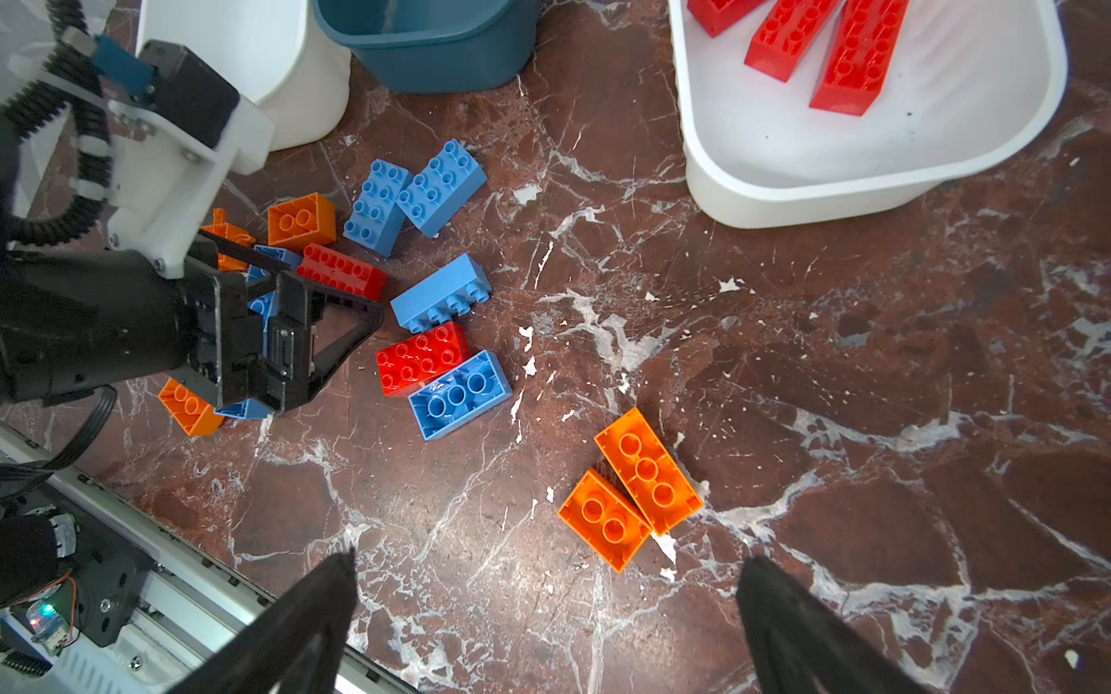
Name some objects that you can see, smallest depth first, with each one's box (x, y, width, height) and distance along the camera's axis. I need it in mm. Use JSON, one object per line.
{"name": "white plastic bin", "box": [669, 0, 398, 228], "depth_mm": 210}
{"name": "orange toy brick", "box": [595, 408, 109, 127], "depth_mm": 232}
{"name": "orange toy brick", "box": [558, 470, 93, 103], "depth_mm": 235}
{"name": "red toy brick", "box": [810, 0, 98, 116], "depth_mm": 235}
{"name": "red toy brick", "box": [745, 0, 92, 82], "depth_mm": 247}
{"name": "blue toy brick", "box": [391, 254, 101, 80], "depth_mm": 265}
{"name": "dark blue plastic bin", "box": [314, 0, 225, 94], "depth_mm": 266}
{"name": "blue toy brick", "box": [409, 350, 103, 91], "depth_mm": 266}
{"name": "red toy brick", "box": [377, 322, 95, 75], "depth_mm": 274}
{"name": "blue toy brick", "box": [398, 139, 89, 99], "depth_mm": 290}
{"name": "blue toy brick", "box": [343, 160, 70, 97], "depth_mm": 299}
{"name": "orange toy brick", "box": [268, 193, 68, 60], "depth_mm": 316}
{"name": "white plastic bin", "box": [138, 0, 213, 151], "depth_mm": 370}

